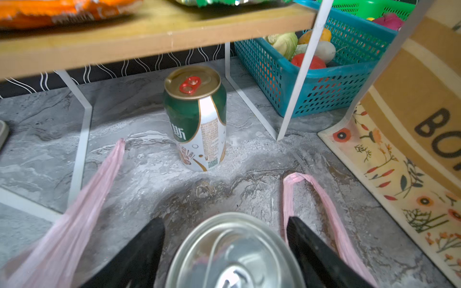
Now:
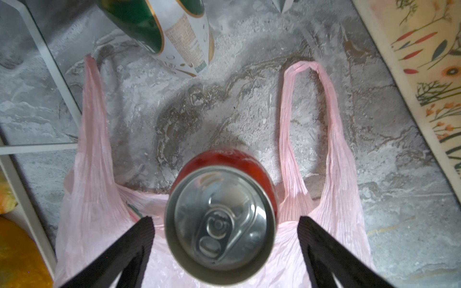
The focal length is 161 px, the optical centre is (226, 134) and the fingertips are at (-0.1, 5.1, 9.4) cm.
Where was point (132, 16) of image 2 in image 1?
[185, 111]
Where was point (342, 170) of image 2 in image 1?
out of view
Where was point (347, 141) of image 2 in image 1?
[360, 260]
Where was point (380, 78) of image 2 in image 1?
[368, 199]
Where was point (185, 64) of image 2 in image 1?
[202, 155]
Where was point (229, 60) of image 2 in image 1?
[235, 165]
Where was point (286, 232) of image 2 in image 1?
out of view
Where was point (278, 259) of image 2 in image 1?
out of view
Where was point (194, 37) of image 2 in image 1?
[217, 136]
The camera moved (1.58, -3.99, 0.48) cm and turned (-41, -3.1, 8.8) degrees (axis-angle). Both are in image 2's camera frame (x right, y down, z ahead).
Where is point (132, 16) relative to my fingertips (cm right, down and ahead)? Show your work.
In image 1: (185, 111)
Lens distortion: small, but non-square pixels can throw off triangulation
Depth by eye ~ 9.6 cm
Right of the camera ~ -5.6 cm
Down from the camera ~ -6.5 cm
From the fingertips = (right, down, depth) - fingertips = (-5.6, -6.5, 9.6) - (-0.1, 5.1, 9.4) = (-5.5, -11.6, 0.2) cm
Between the fingers? no
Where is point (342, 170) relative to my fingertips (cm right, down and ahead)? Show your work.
In image 1: out of view, so can't triangulate
Depth by eye ~ 15.9 cm
Right of the camera ~ 11.5 cm
Down from the camera ~ 3.3 cm
From the fingertips = (right, down, depth) - fingertips = (11.5, 3.3, 15.9) - (-0.1, 5.1, 9.4) = (11.6, -1.8, 6.5) cm
Between the fingers? no
